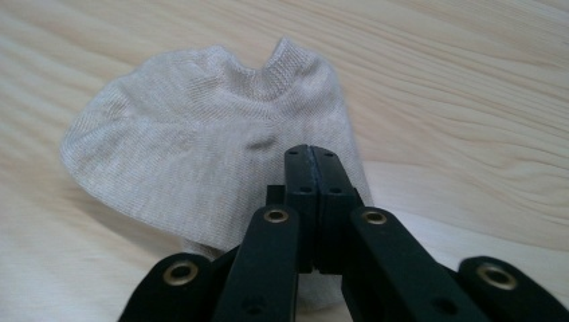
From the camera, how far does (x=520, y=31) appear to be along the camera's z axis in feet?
0.551

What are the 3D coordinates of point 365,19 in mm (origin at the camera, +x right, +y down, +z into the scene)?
(46, -79, 162)

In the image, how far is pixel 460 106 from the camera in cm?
14.0

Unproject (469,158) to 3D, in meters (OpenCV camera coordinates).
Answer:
(0.081, -0.001, 0.128)

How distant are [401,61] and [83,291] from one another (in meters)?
0.167

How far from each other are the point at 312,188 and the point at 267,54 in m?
0.091

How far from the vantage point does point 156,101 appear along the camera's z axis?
114 mm

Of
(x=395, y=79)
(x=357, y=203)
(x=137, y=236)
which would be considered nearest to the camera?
(x=357, y=203)

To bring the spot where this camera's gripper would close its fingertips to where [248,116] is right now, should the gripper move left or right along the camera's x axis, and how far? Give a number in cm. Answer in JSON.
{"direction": "left", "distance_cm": 2.2}

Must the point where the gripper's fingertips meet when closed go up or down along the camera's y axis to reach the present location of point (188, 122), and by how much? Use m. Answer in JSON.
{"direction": "up", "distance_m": 0.021}

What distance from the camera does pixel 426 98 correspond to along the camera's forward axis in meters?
0.141

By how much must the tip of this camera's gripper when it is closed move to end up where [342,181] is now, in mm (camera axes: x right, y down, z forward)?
(7, -1, -32)

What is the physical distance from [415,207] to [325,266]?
0.057 metres

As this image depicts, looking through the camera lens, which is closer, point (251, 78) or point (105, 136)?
point (105, 136)

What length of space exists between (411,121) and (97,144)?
0.128m

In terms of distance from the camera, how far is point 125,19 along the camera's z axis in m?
0.148

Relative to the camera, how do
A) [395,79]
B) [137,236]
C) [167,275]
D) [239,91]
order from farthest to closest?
[395,79], [239,91], [137,236], [167,275]

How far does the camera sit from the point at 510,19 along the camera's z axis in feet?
0.564

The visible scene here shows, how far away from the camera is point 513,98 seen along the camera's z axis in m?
0.145

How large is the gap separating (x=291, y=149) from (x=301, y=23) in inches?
3.59

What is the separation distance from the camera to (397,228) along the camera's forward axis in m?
0.066

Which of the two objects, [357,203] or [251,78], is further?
[251,78]

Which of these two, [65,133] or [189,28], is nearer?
[65,133]

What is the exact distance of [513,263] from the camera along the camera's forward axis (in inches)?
4.32

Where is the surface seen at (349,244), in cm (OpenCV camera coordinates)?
(1.6, 2.1, 7.2)

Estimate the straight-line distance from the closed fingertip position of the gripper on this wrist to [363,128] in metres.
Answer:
0.038
